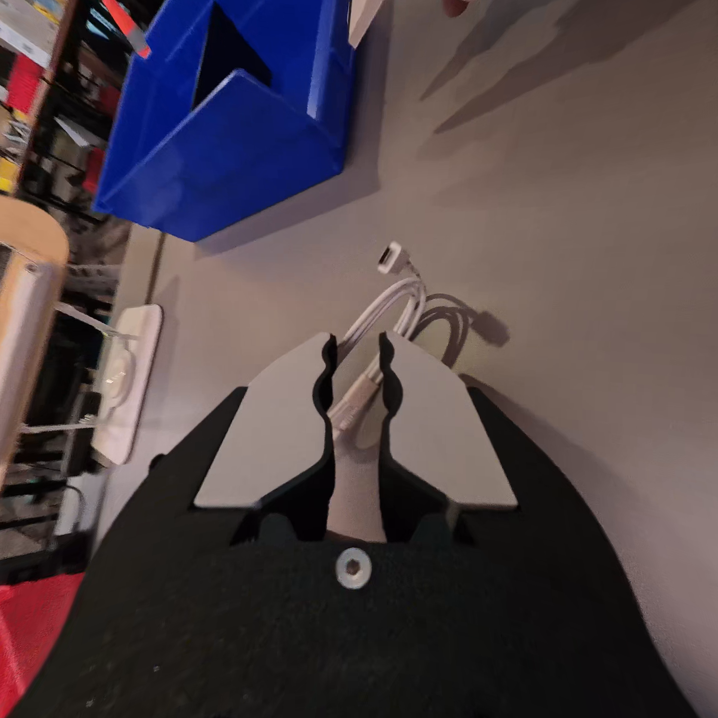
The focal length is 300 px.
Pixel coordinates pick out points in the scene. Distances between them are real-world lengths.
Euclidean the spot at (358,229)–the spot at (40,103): 298.6 cm
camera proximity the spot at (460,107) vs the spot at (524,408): the spot at (524,408)
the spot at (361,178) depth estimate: 24.4 cm
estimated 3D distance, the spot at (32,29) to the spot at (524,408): 302.0 cm
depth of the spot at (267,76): 35.1 cm
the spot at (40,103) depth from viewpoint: 188.4 cm
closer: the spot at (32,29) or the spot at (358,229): the spot at (358,229)
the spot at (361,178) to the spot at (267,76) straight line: 23.8 cm
